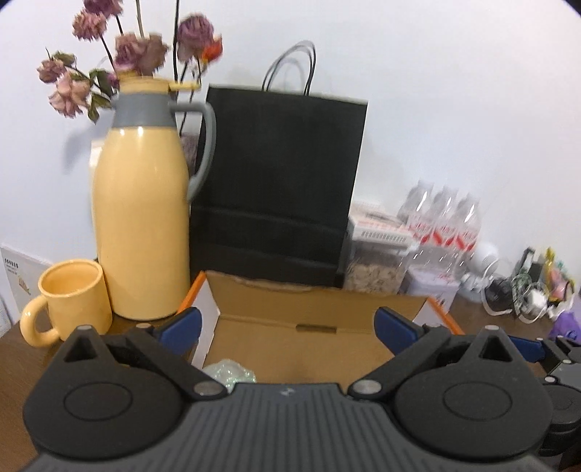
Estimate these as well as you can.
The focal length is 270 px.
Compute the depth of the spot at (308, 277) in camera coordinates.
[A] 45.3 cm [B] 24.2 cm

A

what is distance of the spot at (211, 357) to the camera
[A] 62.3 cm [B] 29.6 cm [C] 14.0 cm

B

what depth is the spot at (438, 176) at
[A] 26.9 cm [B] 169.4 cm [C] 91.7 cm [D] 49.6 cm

D

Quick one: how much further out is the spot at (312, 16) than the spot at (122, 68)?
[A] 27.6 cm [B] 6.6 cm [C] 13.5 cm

C

